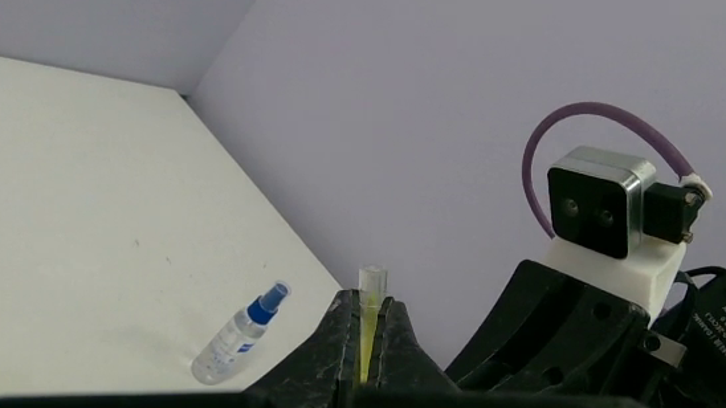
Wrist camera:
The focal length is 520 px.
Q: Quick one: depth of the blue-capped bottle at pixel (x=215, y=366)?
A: 48.1 centimetres.
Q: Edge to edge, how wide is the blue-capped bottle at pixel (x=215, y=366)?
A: 3.1 centimetres.
